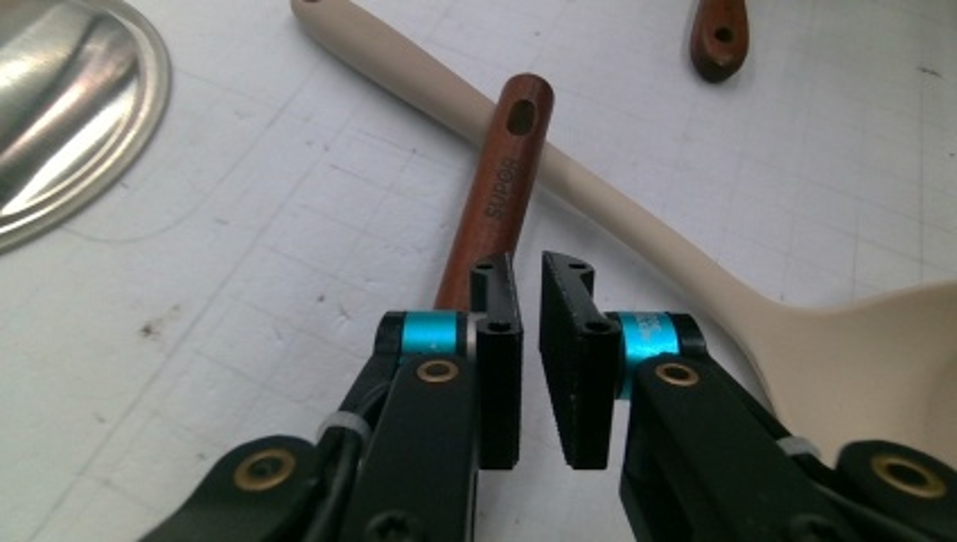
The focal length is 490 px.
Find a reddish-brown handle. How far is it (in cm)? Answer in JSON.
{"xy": [493, 213], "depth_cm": 13.8}
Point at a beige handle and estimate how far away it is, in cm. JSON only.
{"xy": [346, 30], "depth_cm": 19.3}
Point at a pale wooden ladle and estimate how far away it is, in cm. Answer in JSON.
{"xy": [856, 362], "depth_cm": 15.3}
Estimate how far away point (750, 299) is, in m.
0.15
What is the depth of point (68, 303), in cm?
15.2
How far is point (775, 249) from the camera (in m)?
0.18
